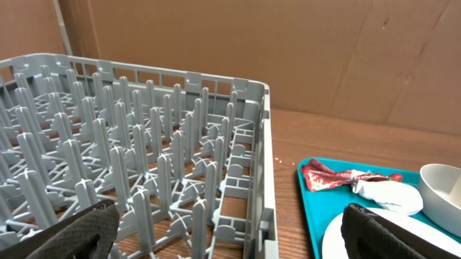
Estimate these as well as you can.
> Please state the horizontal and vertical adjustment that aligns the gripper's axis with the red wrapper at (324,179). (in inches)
5.6 inches right / 6.0 inches down
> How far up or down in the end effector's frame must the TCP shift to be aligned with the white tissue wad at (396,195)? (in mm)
147 millimetres down
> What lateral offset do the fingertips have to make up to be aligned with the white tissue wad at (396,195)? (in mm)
227 millimetres right
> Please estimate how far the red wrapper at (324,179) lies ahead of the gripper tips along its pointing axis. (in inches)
approximately 8.5 inches
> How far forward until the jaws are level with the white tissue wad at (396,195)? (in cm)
approximately 17.5 centimetres
